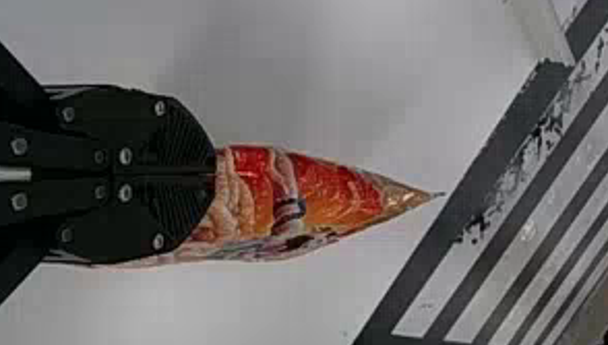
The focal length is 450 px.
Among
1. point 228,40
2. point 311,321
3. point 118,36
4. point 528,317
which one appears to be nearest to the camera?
point 118,36

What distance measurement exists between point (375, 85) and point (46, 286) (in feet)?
1.002

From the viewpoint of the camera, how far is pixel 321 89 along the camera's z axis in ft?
1.262

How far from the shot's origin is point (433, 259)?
2.312 m

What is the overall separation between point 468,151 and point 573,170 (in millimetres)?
2911

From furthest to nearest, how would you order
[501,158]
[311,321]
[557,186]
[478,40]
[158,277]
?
[557,186]
[501,158]
[311,321]
[478,40]
[158,277]

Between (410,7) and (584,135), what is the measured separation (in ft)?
9.704

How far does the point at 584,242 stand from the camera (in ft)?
13.057

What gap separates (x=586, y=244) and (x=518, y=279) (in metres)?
1.323

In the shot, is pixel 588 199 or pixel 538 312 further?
pixel 538 312

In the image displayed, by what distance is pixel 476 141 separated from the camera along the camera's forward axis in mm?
565

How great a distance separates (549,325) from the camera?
469.1 centimetres

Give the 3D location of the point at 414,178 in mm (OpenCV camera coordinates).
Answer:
(132, 7, 523)

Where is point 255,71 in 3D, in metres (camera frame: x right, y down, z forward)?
(-0.035, -0.076, 0.342)

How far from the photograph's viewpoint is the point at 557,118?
2.417 meters

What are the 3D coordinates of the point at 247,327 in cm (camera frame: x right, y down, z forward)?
(-5.7, 16.1, 47.3)

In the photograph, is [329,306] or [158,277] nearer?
[158,277]

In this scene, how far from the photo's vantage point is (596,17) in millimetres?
2146

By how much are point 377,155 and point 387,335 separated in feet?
7.167

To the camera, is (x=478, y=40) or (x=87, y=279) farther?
(x=478, y=40)

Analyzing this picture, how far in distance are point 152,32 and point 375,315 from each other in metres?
2.151

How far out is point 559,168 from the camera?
2.766 metres

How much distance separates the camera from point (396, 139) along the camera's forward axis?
0.469 metres
